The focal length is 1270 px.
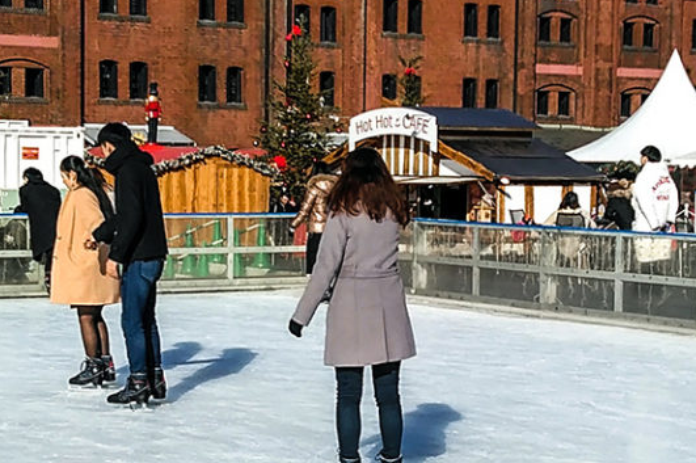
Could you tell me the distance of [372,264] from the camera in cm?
644

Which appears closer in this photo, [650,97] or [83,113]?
[650,97]

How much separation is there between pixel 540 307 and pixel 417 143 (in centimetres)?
1077

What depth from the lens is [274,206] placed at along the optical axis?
29447 mm

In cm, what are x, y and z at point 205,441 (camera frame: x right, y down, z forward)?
(-90, 132, 813)

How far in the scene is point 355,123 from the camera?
24086mm

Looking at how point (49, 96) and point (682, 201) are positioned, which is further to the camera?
point (49, 96)

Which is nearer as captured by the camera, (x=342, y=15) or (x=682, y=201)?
(x=682, y=201)

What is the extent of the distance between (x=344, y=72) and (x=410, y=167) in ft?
57.9

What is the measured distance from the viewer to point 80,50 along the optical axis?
126 feet

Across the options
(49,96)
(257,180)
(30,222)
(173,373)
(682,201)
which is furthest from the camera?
(49,96)

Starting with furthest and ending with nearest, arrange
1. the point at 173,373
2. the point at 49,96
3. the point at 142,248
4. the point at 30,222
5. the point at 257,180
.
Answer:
the point at 49,96, the point at 257,180, the point at 30,222, the point at 173,373, the point at 142,248

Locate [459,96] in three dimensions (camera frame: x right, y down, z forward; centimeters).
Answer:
(384, -465, 4337)

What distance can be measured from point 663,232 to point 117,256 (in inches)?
281

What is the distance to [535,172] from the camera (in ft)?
88.4

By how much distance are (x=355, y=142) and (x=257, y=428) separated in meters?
16.2

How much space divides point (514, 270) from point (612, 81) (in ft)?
105

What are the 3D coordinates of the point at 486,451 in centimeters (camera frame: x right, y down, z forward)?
(87, 137, 792)

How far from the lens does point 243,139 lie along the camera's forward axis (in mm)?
40349

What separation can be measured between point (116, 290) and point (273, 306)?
21.2 feet

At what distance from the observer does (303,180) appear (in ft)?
98.8

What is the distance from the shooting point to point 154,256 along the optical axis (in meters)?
8.59

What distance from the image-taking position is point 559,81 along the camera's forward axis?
45.0 metres
